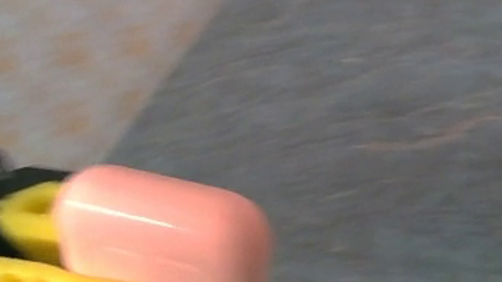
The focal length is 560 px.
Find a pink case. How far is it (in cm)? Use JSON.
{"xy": [183, 239], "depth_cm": 14.6}
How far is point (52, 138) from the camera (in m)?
0.755
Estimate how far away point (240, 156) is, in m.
0.596
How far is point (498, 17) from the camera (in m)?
0.538
